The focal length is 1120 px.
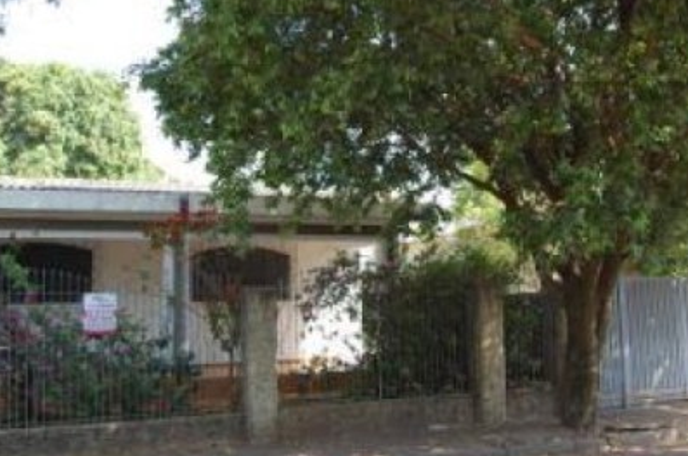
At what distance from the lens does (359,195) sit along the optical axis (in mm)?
12140

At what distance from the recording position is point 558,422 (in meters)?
14.4

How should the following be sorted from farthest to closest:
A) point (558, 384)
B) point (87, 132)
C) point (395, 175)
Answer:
point (87, 132), point (558, 384), point (395, 175)

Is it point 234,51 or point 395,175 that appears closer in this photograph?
point 234,51

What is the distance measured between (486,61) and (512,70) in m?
0.47

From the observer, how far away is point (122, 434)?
12686 mm

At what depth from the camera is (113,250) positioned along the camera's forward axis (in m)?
20.5

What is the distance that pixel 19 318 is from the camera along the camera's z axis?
12626 mm

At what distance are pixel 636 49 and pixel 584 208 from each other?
181cm

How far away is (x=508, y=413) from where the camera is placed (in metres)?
14.8

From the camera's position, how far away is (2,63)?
116ft

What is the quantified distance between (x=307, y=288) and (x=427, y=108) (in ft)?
12.6

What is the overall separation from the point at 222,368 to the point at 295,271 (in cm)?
791

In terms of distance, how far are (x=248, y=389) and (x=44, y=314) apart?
7.98 feet

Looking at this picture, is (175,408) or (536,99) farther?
(175,408)

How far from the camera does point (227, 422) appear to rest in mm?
13152

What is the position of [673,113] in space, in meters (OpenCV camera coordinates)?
(3.15, -1.09, 10.53)

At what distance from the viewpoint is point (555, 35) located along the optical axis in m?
10.7

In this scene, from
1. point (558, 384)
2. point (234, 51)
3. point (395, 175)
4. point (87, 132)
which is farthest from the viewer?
point (87, 132)

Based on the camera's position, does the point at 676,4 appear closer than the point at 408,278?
Yes

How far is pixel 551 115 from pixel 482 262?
4627 millimetres

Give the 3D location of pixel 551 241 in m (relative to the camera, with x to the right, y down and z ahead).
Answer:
(2.00, 0.13, 10.69)

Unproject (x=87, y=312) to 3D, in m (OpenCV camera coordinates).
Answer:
(-2.90, 0.96, 12.95)
